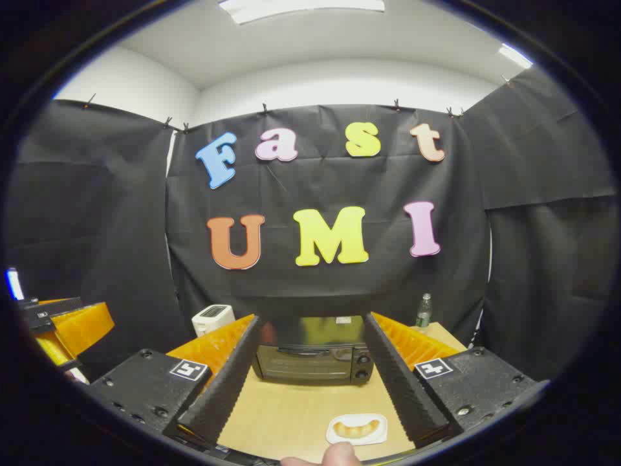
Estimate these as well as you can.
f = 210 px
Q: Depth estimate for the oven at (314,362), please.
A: ~47.6 centimetres
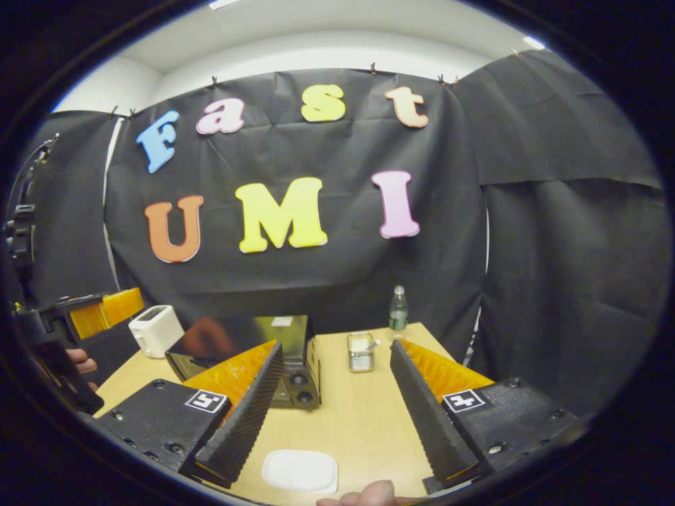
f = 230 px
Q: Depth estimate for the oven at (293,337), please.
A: ~49.2 centimetres
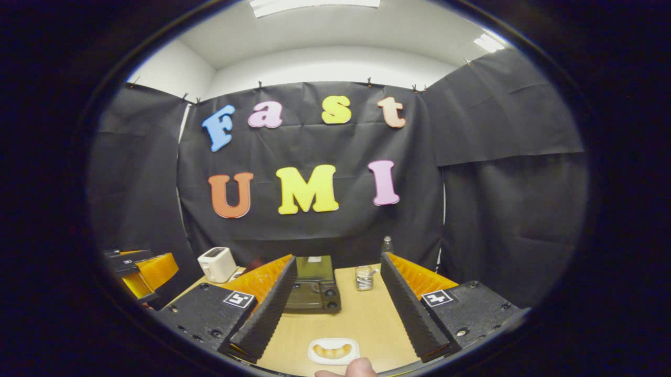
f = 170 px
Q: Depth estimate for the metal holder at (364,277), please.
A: ~66.4 centimetres
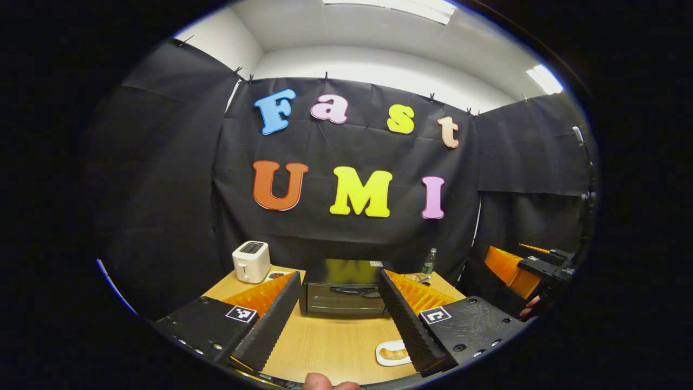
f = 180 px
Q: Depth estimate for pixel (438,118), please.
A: ~92.1 centimetres
